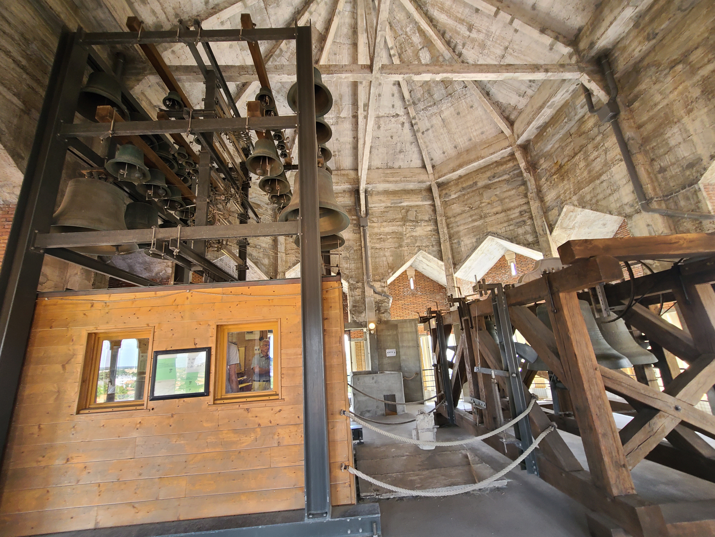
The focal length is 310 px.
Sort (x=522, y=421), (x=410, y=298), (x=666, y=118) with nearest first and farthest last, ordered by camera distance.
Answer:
(x=522, y=421) → (x=666, y=118) → (x=410, y=298)

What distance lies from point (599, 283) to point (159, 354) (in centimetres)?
385

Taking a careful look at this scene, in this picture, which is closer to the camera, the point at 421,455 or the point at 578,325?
the point at 578,325

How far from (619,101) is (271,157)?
7.17 metres

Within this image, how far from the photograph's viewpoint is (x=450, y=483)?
3645 millimetres

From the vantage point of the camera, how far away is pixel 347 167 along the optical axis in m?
11.2

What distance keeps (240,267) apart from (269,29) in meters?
3.92

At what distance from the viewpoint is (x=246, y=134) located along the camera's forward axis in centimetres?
405

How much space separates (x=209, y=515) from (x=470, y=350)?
4197mm

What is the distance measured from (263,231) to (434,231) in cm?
863

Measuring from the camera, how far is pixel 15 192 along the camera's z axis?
3.83m

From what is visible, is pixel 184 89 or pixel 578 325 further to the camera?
pixel 184 89

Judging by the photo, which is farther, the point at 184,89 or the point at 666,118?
the point at 184,89

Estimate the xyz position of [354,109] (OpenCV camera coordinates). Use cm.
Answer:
(-10, -501, 988)

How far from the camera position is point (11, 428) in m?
2.68

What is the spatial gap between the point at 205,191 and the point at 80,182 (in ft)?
3.87

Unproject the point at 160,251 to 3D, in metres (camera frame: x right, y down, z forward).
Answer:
(-1.95, -0.17, 3.10)

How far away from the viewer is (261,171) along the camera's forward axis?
404 centimetres

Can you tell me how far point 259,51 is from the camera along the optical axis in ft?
15.0

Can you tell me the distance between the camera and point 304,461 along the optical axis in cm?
260

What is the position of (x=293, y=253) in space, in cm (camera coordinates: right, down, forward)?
(-216, -51, 1068)

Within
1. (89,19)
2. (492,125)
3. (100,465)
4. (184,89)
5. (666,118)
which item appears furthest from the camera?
(492,125)

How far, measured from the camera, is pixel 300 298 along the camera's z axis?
308 cm
